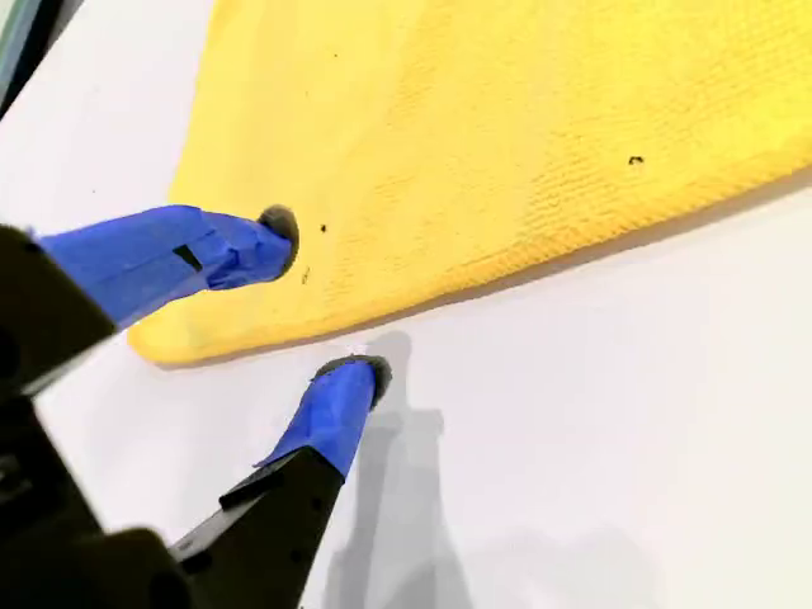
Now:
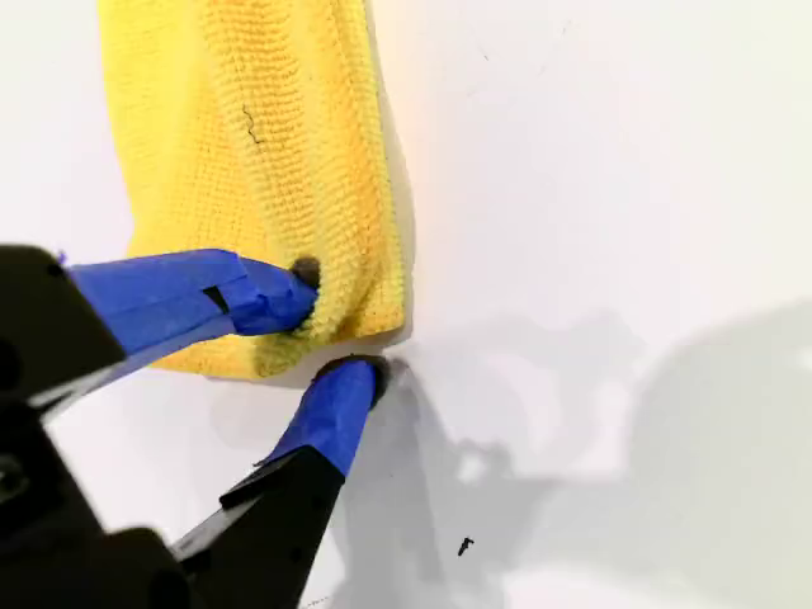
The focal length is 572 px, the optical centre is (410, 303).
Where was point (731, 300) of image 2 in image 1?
[440, 371]
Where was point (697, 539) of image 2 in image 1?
[401, 550]
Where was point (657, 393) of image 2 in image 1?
[395, 437]
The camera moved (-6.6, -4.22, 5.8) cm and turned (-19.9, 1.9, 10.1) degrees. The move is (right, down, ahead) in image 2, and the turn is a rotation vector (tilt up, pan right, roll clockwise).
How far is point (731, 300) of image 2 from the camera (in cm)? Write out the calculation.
Same point in image 1: (440, 371)
Lens distortion: small
Without the rotation = (440, 371) rotated by (19.9, -1.9, -10.1) degrees = (415, 166)
Disparity in x = 415 - 731 = -316 px
Pixels from centre = 415 - 410 = 5 px
Depth = (focal length · move right - pixels from centre · move ahead) / disparity = (572 · (-6.6) - 5 · 5.8) / (-316) = (-3775.2 - 29) / (-316) = -3804.2 / (-316) = 12.0 cm
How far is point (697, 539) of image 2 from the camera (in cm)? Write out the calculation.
Same point in image 1: (401, 550)
Lens distortion: small
Without the rotation = (401, 550) rotated by (19.9, -1.9, -10.1) degrees = (407, 338)
Disparity in x = 407 - 697 = -290 px
Pixels from centre = 407 - 410 = -3 px
Depth = (focal length · move right - pixels from centre · move ahead) / disparity = (572 · (-6.6) - (-3) · 5.8) / (-290) = (-3775.2 - (-17.4)) / (-290) = -3757.8 / (-290) = 13.0 cm
